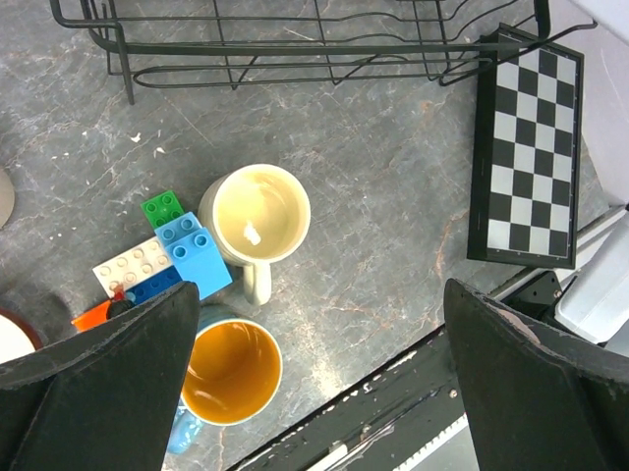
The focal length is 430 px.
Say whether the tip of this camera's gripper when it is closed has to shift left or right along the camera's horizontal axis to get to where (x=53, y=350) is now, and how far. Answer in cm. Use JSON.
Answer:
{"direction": "left", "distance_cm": 5.6}

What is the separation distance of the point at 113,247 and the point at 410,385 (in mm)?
376

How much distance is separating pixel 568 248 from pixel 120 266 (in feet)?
1.843

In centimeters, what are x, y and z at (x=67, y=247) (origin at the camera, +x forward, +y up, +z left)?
(40.6, -1.2, 23.4)

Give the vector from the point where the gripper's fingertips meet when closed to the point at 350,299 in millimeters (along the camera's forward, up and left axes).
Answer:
(354, -57, -41)

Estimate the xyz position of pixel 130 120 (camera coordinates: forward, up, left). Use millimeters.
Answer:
(429, 116, 185)

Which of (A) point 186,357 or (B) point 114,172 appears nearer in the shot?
(A) point 186,357

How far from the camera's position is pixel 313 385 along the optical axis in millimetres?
483

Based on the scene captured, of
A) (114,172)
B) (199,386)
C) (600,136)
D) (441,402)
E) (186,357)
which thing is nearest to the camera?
(186,357)

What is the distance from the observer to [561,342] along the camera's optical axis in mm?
87

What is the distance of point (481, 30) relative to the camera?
585 mm

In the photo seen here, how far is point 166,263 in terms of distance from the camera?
40.7cm

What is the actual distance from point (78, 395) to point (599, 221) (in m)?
0.766

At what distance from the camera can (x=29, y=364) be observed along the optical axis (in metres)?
0.081

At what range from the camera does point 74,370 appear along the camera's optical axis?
77mm

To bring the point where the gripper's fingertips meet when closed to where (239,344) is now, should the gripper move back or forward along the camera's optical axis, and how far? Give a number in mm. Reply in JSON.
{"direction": "forward", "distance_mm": 268}

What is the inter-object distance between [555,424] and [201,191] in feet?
1.366

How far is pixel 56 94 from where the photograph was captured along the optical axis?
40.7 cm

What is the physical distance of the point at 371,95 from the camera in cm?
52.4

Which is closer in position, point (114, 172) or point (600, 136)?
point (114, 172)

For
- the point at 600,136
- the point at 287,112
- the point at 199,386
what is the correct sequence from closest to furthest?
the point at 199,386 → the point at 287,112 → the point at 600,136

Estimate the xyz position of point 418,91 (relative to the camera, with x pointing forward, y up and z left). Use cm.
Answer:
(54.8, 18.7, -13.5)

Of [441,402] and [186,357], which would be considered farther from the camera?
[441,402]

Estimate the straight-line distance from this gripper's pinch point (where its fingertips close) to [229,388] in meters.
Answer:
0.281

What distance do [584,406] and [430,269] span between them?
48.8cm

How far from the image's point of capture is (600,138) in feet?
2.172
